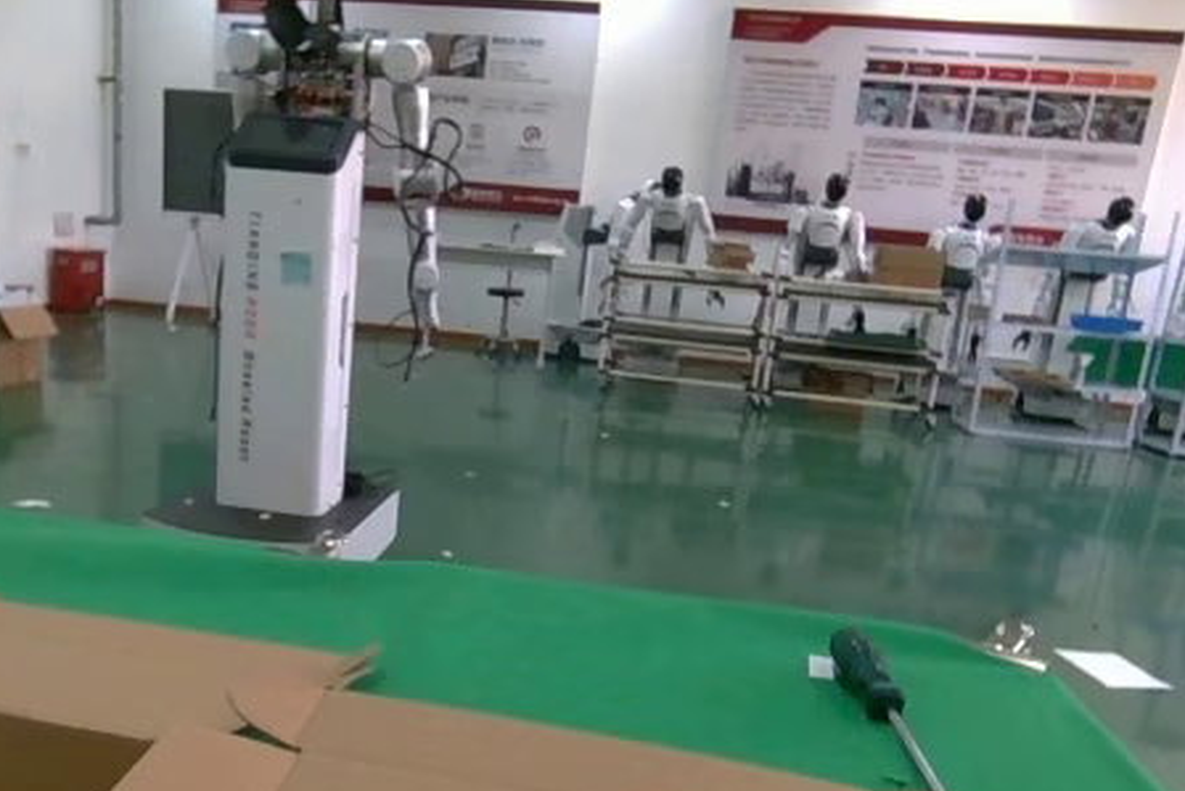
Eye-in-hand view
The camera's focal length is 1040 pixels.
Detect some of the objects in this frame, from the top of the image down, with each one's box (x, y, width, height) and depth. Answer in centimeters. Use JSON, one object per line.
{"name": "wall poster", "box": [712, 11, 470, 232], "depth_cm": 605.9}
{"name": "white humanoid robot", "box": [611, 167, 103, 150], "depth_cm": 615.2}
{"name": "brown cardboard box", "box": [706, 238, 48, 32], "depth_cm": 617.9}
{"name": "brown cardboard box", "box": [873, 246, 71, 45], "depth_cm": 600.1}
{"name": "red box", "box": [48, 249, 58, 63], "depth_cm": 667.6}
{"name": "white paper", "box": [1055, 648, 117, 42], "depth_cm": 286.6}

